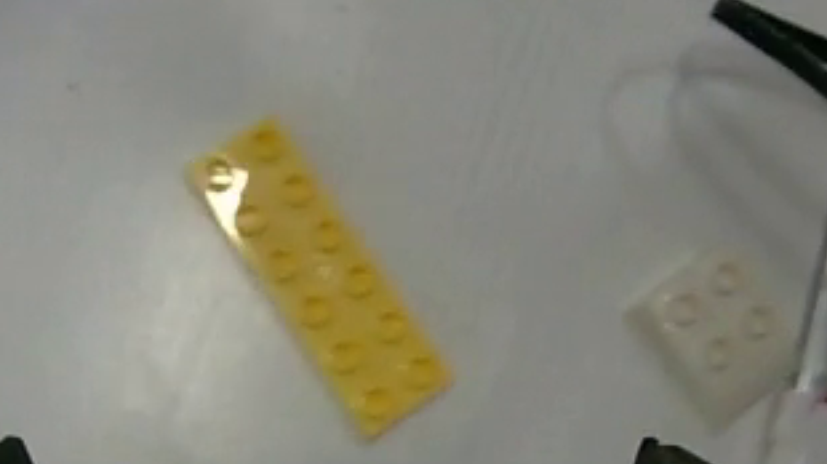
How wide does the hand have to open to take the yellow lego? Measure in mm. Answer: roughly 29 mm
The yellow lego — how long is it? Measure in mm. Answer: roughly 97 mm
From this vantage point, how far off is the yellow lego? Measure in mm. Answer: roughly 312 mm
